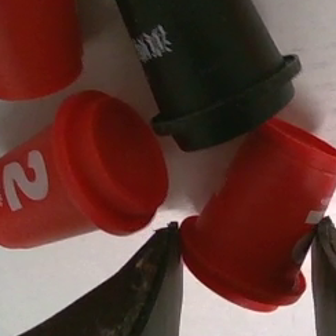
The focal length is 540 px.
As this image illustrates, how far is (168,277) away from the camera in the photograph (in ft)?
0.38

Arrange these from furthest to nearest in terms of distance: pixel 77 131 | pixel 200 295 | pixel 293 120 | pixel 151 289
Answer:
1. pixel 200 295
2. pixel 293 120
3. pixel 77 131
4. pixel 151 289

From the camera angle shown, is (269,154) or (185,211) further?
(185,211)

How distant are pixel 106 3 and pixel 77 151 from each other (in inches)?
1.54

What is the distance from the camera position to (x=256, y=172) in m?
0.13

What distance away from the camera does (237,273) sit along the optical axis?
0.425 ft

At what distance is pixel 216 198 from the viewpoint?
0.14 m

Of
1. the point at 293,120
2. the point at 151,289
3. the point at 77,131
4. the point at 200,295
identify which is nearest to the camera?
the point at 151,289

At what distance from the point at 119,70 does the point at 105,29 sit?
0.01 meters

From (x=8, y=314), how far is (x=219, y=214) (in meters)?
0.09

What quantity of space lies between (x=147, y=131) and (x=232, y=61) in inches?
1.58

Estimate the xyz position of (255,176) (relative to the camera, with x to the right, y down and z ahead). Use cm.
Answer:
(2.1, 0.2, 12.7)

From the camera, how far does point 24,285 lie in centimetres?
17.9

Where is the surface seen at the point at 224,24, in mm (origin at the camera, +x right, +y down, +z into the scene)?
(12, -29, 107)

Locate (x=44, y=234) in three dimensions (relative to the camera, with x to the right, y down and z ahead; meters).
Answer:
(-0.030, 0.016, 0.136)

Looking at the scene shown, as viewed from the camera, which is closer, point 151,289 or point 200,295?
point 151,289

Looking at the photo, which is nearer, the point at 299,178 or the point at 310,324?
the point at 299,178

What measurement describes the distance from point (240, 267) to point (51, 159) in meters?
0.05

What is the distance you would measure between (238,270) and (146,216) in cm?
2.6

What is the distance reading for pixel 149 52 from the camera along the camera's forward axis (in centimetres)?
11.2

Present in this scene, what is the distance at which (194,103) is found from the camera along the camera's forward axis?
0.362 ft

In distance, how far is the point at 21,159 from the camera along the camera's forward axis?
133 mm

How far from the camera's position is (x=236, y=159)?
135 millimetres
